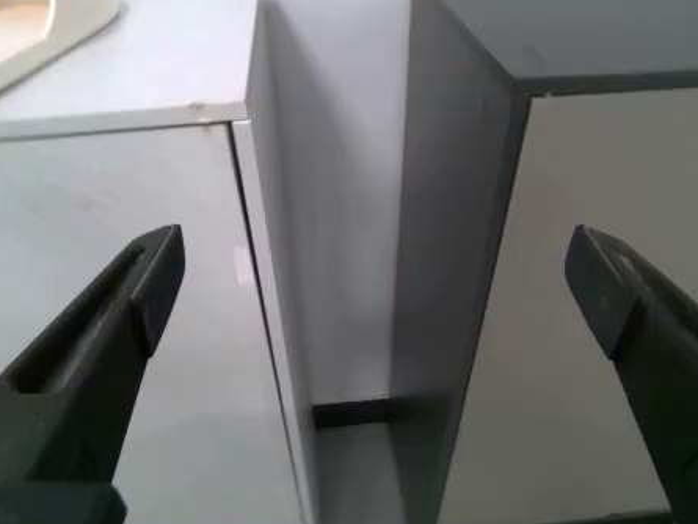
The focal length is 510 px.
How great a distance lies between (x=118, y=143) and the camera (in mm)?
337

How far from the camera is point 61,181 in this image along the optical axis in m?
0.352

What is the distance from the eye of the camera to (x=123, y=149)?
1.116 feet

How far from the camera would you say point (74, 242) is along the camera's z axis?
0.391m

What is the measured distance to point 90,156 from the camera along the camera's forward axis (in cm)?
34.1

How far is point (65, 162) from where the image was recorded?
34.1 centimetres
